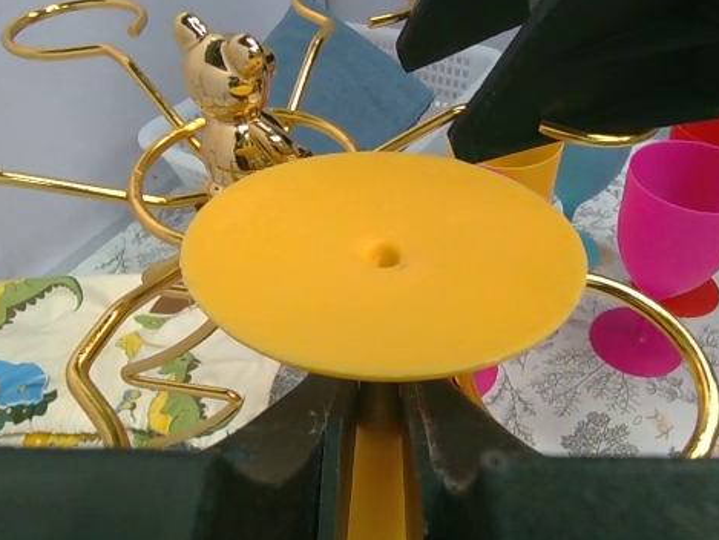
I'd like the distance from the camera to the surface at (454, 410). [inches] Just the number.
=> 3.7
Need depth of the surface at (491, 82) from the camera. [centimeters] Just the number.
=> 16.4
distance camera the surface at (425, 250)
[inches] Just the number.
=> 4.4
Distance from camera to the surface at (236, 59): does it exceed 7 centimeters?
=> Yes.
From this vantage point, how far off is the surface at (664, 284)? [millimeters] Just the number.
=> 402
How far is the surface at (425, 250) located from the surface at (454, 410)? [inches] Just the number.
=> 1.2
